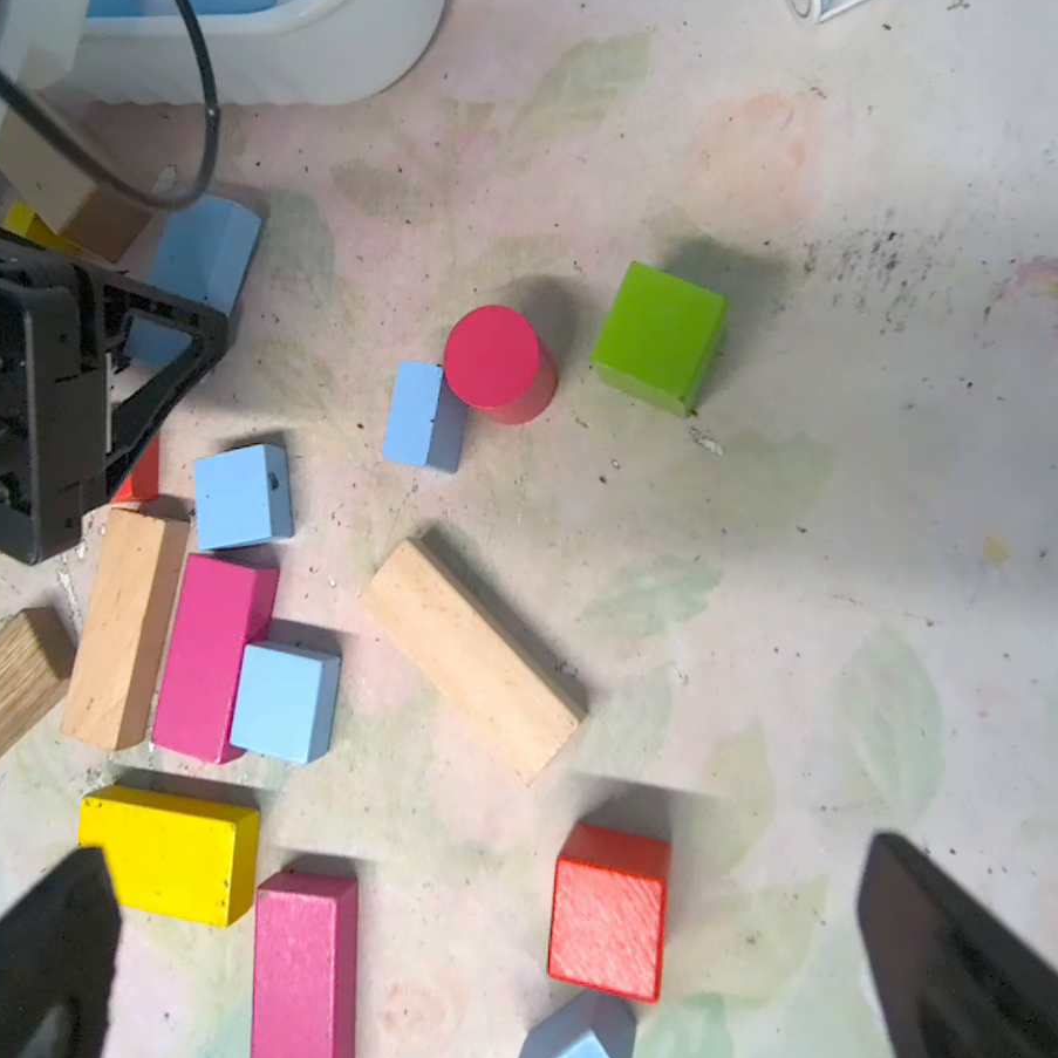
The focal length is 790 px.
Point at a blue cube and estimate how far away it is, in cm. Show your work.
Pixel: (282, 721)
Endpoints: (237, 694), (333, 711)
Size in the image = sqrt((333 - 237)^2 + (711 - 694)^2) = 97 px
True size ≈ 3.2 cm
Distance = focal length * true size / size in the image = 790 * 3.2 / 97 = 26.1 cm
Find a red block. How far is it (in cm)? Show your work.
Pixel: (611, 881)
Endpoints: (553, 908), (666, 918)
Size in the image = sqrt((666 - 553)^2 + (918 - 908)^2) = 113 px
True size ≈ 2.9 cm
Distance = focal length * true size / size in the image = 790 * 2.9 / 113 = 20.3 cm
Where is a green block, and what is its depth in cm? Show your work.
Pixel: (664, 325)
Endpoints: (636, 395), (683, 280)
Size in the image = sqrt((683 - 636)^2 + (395 - 280)^2) = 124 px
True size ≈ 3.3 cm
Distance = focal length * true size / size in the image = 790 * 3.3 / 124 = 21.0 cm
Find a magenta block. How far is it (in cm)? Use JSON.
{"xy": [227, 593], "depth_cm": 26.3}
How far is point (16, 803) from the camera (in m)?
0.292
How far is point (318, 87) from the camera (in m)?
0.272
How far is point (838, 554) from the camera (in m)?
0.229
